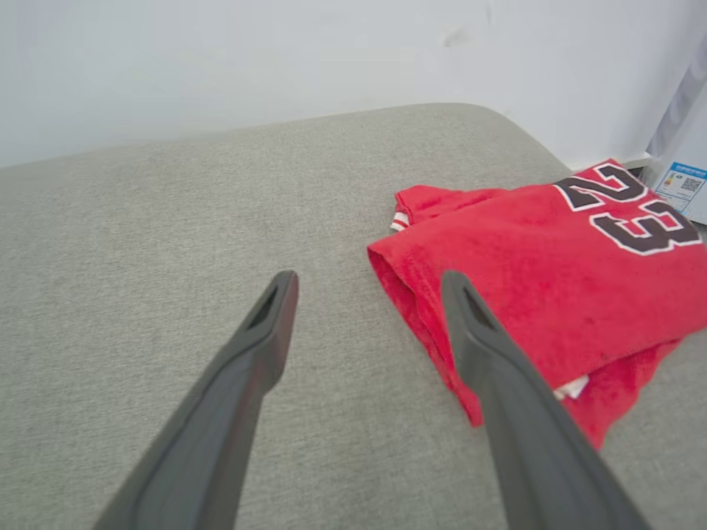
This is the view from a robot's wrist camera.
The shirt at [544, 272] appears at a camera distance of 0.195 m.
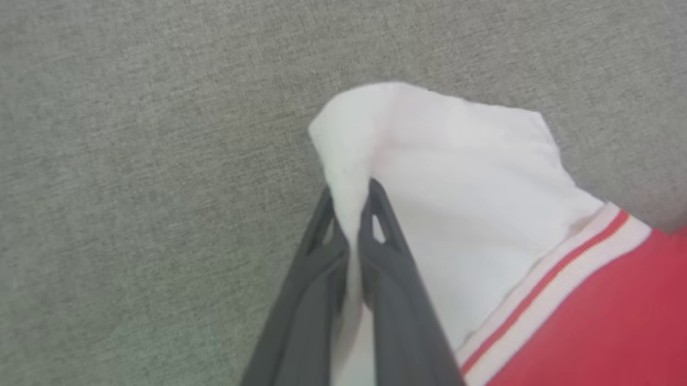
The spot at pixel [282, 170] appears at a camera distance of 0.153 m.
